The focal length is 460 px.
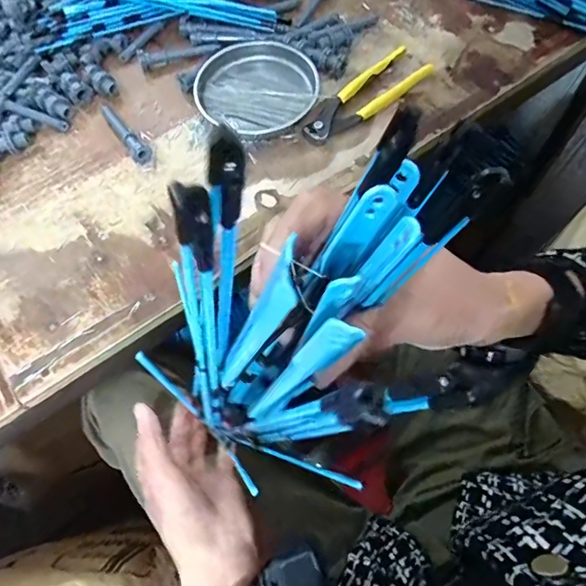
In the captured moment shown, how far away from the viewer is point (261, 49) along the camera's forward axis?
52.8cm

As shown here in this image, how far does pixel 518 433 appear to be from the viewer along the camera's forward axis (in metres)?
0.47

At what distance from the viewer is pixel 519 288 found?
0.24 metres

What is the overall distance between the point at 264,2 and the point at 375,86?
0.629ft

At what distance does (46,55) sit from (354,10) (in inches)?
14.63

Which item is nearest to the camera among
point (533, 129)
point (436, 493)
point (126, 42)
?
point (436, 493)

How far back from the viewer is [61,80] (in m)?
0.51

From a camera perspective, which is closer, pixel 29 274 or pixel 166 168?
pixel 29 274

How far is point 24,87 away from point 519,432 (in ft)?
2.10

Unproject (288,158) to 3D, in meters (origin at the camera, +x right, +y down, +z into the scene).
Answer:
(-0.005, -0.142, 0.484)

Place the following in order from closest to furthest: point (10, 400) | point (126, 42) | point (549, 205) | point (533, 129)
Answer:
point (10, 400)
point (126, 42)
point (533, 129)
point (549, 205)

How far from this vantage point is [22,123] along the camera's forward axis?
1.604 ft

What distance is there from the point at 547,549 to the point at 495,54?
1.726 ft

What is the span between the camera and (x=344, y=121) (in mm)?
495

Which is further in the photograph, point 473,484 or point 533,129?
point 533,129

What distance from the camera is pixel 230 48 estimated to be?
0.53 m

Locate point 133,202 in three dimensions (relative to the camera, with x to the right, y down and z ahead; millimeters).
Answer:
(-160, -90, 462)

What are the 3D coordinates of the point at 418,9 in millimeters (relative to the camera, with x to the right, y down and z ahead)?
(157, -354, 575)

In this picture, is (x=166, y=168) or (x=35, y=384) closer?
(x=35, y=384)

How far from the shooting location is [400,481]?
1.751 ft

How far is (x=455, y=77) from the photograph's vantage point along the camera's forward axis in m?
0.52

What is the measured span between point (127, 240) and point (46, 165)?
140mm

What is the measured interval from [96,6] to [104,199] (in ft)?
0.85
